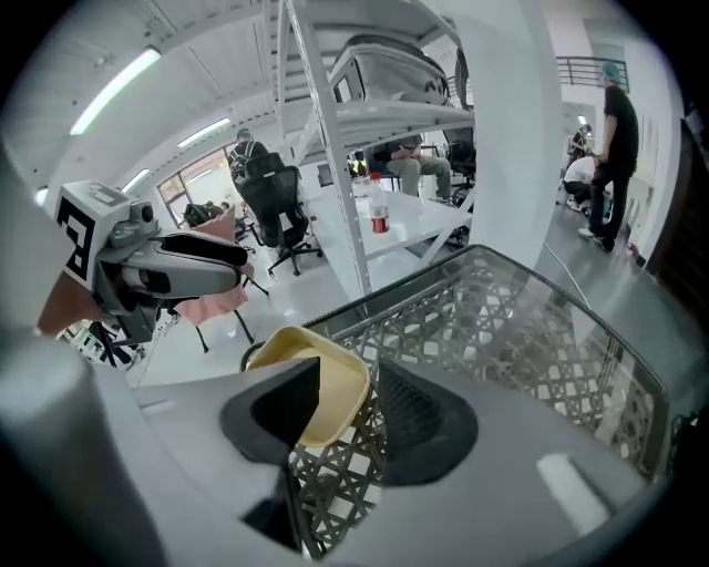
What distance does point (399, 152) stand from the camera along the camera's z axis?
4.007 feet

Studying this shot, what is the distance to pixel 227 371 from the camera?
96.8 cm

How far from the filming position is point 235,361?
1.023m

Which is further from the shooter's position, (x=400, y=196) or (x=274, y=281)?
(x=274, y=281)

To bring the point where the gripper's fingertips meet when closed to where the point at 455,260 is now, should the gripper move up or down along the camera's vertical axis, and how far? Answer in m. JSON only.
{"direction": "up", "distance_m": 0.097}

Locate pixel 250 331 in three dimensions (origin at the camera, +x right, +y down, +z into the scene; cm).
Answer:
(-83.6, 43.1, 121.7)

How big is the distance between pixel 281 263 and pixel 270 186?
93.9cm

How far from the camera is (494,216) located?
42.0 cm

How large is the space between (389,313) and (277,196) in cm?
141.3

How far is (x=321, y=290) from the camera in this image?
1401mm

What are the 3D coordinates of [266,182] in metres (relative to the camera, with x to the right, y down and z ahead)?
(-0.684, -0.769, 1.131)

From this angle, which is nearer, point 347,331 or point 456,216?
point 347,331

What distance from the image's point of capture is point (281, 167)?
1162mm

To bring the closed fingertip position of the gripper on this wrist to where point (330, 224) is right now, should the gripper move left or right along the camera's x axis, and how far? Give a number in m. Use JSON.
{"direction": "left", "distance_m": 0.114}

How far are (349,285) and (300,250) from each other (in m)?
1.006

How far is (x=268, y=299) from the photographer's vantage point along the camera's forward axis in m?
1.466

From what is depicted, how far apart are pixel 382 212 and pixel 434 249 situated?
24.7 cm

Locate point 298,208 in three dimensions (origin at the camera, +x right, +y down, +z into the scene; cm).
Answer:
(-53.0, -68.7, 151.9)

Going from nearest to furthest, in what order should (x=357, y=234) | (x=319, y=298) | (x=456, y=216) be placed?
(x=357, y=234) → (x=456, y=216) → (x=319, y=298)

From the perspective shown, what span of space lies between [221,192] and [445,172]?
18.479ft

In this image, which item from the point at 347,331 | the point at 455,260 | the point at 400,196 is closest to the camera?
the point at 347,331

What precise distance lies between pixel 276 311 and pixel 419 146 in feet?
6.601

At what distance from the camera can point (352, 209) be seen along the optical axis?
1.285 ft

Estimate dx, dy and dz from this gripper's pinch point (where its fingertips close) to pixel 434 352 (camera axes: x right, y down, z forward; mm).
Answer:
(132, 59, 122)

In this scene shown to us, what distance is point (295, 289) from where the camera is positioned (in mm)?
1484

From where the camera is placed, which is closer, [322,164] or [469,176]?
[469,176]

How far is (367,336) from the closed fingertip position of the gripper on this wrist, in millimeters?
183
